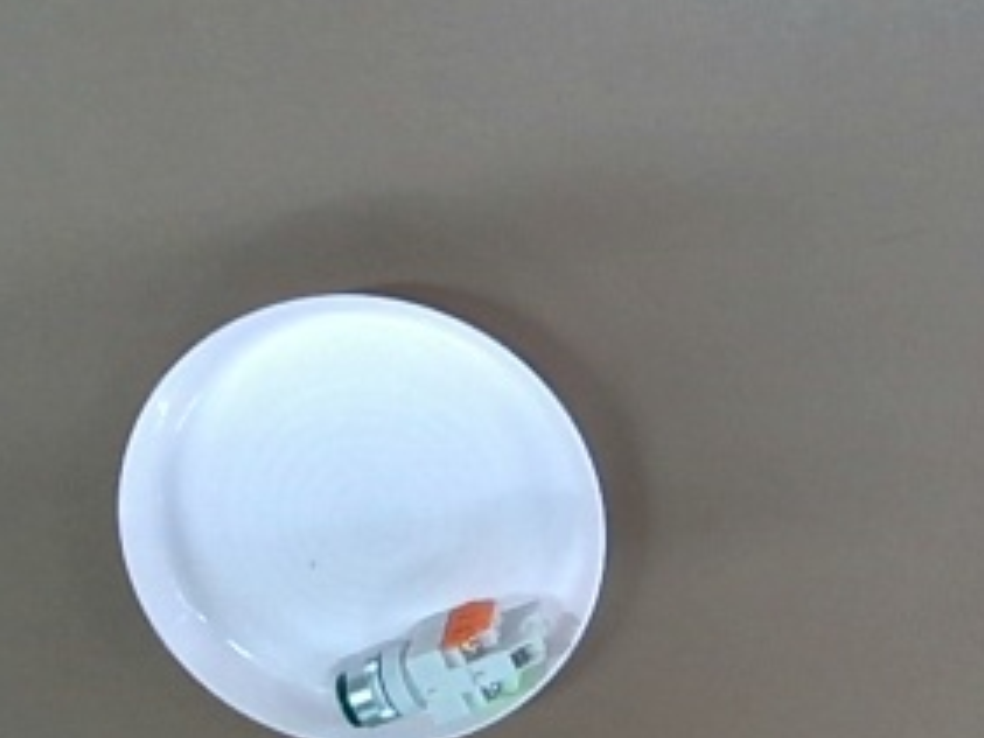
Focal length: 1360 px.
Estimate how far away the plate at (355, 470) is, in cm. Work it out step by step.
Real size ≈ 18.3 cm
Edge pixels: (120, 522), (604, 522)
Apparent size = 604 - 120 = 484 px
Distance = focal length · real size / apparent size = 1360 · 18.3 / 484 = 51.4 cm
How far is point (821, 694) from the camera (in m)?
0.56
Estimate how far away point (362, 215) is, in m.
0.49
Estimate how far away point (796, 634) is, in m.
0.55
